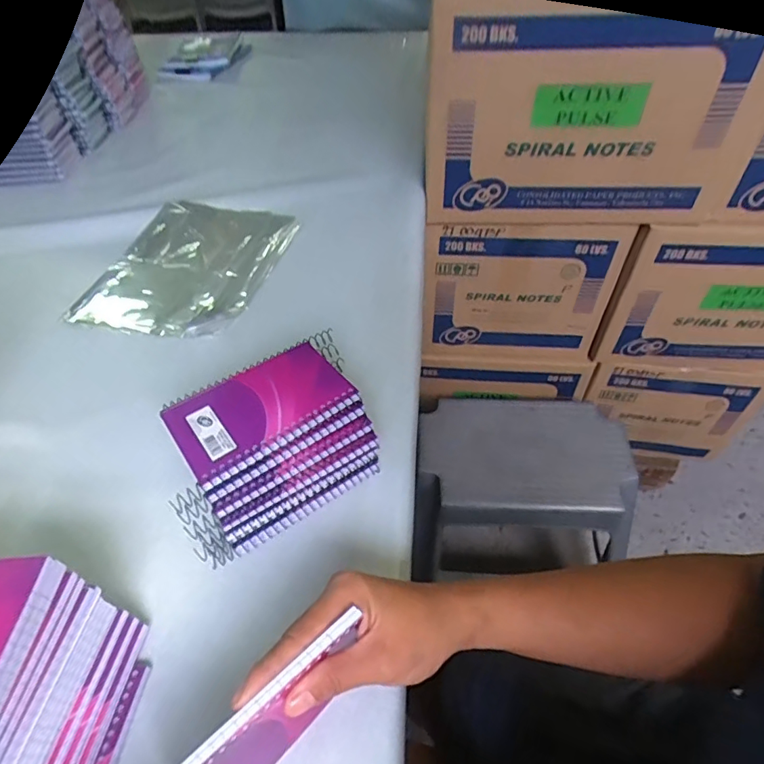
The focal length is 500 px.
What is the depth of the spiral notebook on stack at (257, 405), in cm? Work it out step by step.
Edge pixels: (179, 450), (326, 359)
Physical size ≈ 13.4 cm
Apparent size = √((326 − 179)² + (450 − 359)²) = 173 px
Depth = focal length × physical size / apparent size = 500 × 13.4 / 173 = 38.7 cm
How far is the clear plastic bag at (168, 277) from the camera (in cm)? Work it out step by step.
Edge pixels: (64, 319), (299, 225)
Physical size ≈ 32.5 cm
Apparent size = √((299 − 64)² + (319 − 225)²) = 253 px
Depth = focal length × physical size / apparent size = 500 × 32.5 / 253 = 64.2 cm
